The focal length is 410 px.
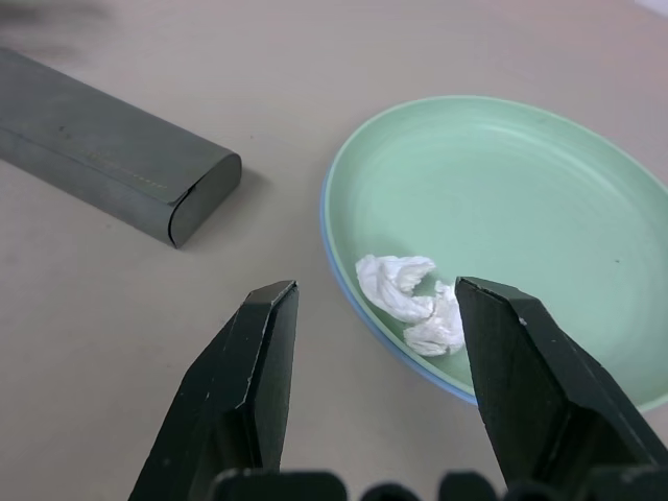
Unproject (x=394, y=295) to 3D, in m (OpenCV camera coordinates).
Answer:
(0.028, 0.020, 0.178)

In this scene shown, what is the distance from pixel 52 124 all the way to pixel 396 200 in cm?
18.2

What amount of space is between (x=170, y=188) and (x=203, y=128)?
70 millimetres

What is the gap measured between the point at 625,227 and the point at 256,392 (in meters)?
0.254

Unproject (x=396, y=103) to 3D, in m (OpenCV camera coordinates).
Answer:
(0.046, -0.100, 0.278)

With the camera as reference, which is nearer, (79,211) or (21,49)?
(79,211)

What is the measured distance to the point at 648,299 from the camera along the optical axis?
0.208 meters

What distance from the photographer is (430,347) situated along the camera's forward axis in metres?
0.170

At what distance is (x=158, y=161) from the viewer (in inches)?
7.80

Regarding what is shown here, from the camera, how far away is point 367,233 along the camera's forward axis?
21.0 cm

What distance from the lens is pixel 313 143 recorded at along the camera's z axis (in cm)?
25.2

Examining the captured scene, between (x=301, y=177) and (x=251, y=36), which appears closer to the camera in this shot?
(x=301, y=177)

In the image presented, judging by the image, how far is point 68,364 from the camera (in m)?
0.166

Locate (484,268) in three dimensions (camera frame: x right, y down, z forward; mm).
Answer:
(80, 9, 212)

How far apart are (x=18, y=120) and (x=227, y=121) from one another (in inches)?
4.16

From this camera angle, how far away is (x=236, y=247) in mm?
203

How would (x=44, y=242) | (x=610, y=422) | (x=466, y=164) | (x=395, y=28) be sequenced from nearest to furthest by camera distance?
(x=610, y=422)
(x=44, y=242)
(x=466, y=164)
(x=395, y=28)

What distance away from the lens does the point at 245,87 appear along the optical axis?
271mm

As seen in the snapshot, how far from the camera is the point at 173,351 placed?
0.174 metres

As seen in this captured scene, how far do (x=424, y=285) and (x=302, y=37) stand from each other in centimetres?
22.3

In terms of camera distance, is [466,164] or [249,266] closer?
[249,266]

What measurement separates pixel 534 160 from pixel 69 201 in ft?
0.892

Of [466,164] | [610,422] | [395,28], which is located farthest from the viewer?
[395,28]
